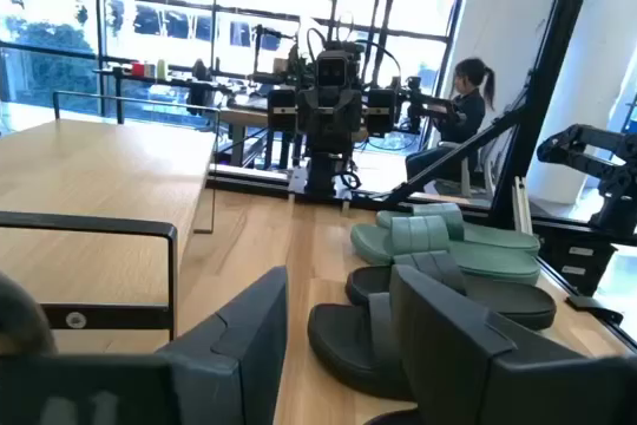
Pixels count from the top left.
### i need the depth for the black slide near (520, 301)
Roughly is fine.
446 millimetres

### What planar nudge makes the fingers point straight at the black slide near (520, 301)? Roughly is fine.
241 millimetres to the right, 191 millimetres down

